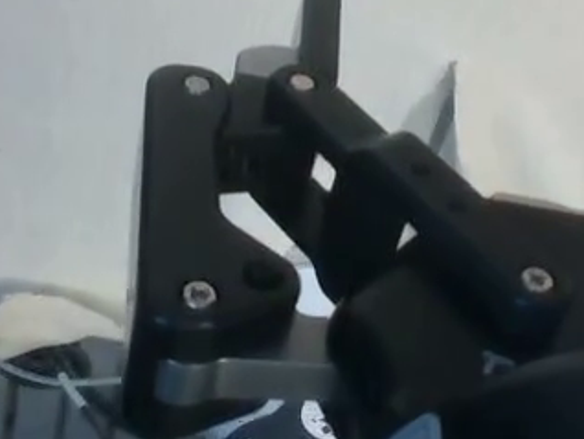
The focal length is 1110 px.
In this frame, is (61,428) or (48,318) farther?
(61,428)

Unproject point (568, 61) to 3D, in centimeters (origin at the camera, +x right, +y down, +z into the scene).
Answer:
(16.1, -9.2, 64.3)

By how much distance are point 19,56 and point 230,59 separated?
118 millimetres

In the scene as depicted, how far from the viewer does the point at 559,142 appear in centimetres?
68.9

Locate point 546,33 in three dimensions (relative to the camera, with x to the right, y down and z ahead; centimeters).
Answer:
(14.5, -10.6, 62.9)

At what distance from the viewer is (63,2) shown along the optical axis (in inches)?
24.19

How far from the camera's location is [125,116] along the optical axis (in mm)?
675

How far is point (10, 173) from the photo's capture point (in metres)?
0.71

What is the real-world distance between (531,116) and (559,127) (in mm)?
21

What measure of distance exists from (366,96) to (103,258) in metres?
0.23

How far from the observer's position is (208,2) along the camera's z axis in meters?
0.61

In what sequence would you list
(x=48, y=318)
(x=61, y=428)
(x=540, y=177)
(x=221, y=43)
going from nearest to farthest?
(x=221, y=43) → (x=540, y=177) → (x=48, y=318) → (x=61, y=428)

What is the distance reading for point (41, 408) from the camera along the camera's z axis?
91.4 cm

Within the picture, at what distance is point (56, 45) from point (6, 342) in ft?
0.81

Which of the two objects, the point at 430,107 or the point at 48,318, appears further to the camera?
the point at 48,318

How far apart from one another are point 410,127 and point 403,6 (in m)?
0.09

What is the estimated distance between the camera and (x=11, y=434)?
938 millimetres

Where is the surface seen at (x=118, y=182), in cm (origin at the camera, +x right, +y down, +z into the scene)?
(-11.0, -2.3, 71.7)

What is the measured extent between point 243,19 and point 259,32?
0.01 metres

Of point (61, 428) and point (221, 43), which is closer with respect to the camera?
point (221, 43)

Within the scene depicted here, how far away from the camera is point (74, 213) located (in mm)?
738

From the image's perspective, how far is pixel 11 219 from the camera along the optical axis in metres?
0.74

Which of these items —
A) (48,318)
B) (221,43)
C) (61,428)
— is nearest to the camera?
(221,43)
